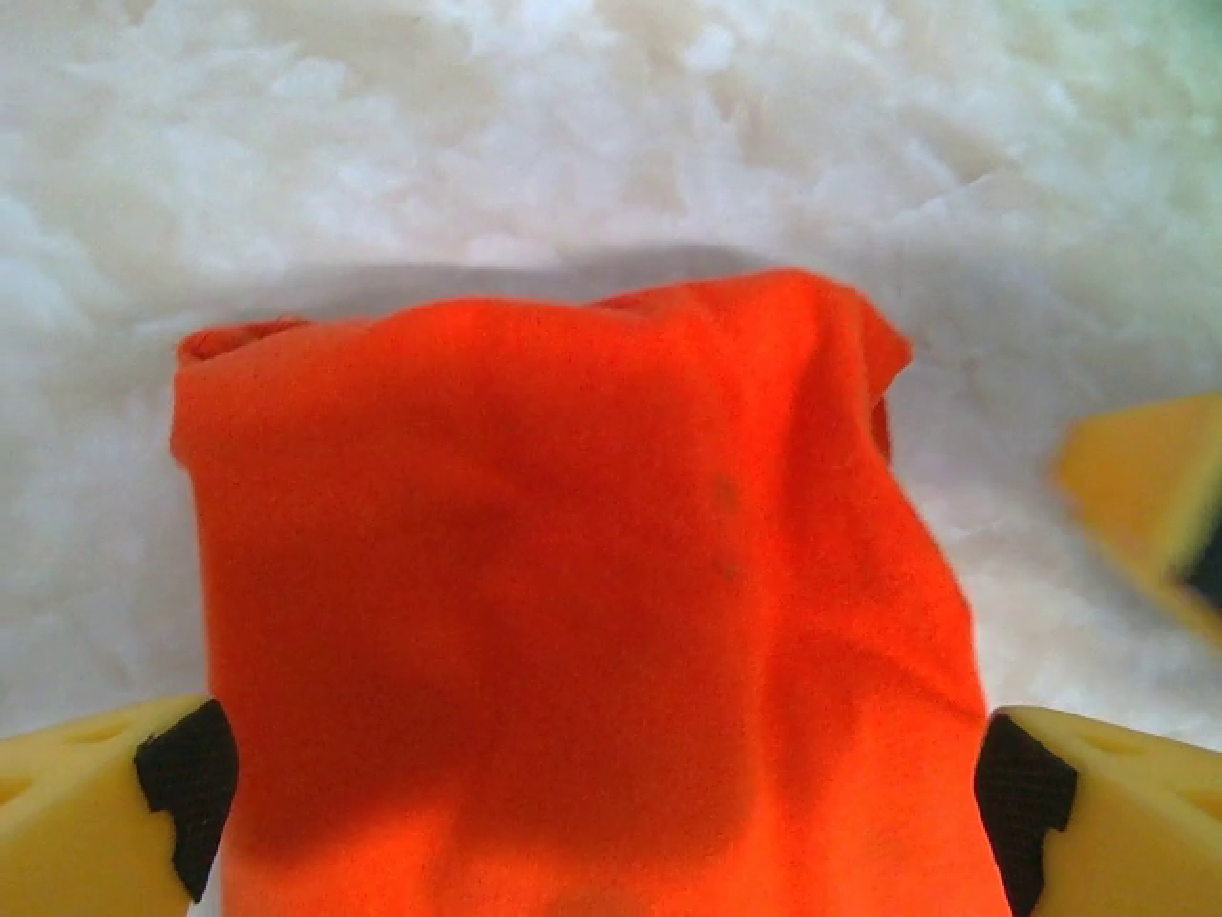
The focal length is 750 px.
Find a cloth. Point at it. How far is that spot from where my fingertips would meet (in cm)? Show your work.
Where the fingertips would meet: at (604, 739), depth ≈ 9.4 cm
Cloth: at (573, 593), depth ≈ 15.6 cm
Ahead = object depth − fingertip depth = 15.6 − 9.4 = 6.2 cm
Right of the fingertips ≈ -0.6 cm
Down from the fingertips ≈ -0.8 cm
Distance = √(ahead² + right² + down²) = √(6.2² + (-0.6)² + (-0.8)²) = 6.3 cm
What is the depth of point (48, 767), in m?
0.07
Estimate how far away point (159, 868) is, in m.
0.08
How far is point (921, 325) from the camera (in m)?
0.25
